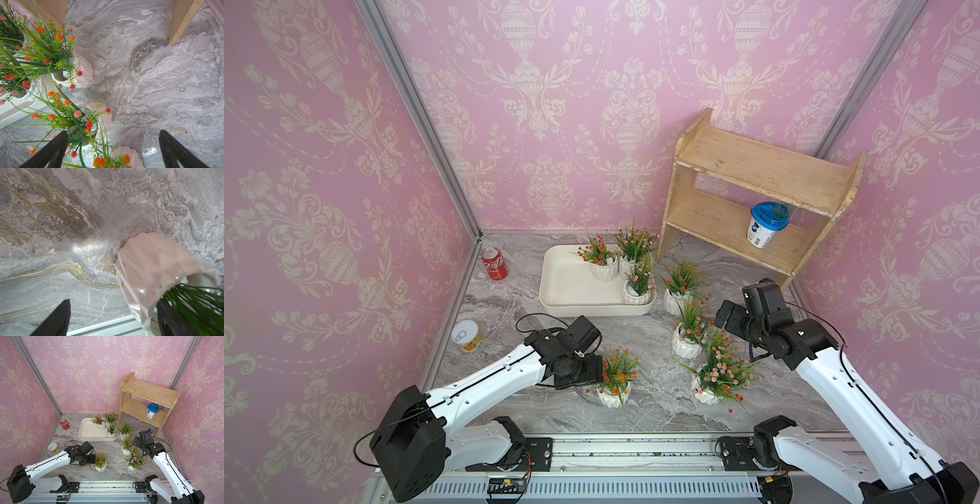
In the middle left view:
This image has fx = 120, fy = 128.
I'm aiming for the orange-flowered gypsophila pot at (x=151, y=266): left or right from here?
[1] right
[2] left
1
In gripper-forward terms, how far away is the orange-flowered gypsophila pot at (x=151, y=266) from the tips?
2.0 cm
